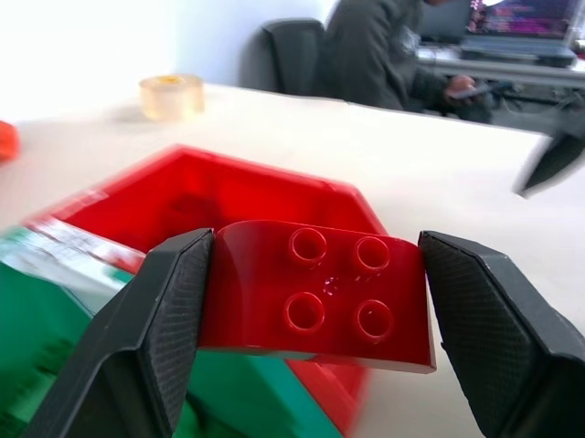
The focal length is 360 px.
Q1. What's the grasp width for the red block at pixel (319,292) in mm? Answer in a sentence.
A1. It measures about 31 millimetres.

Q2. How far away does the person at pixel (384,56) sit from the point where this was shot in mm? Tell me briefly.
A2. 894 millimetres, roughly.

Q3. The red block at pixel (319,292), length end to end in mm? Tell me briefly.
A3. Roughly 55 millimetres at its longest.

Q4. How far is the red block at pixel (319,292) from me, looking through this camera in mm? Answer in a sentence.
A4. The red block at pixel (319,292) sits about 85 millimetres away.

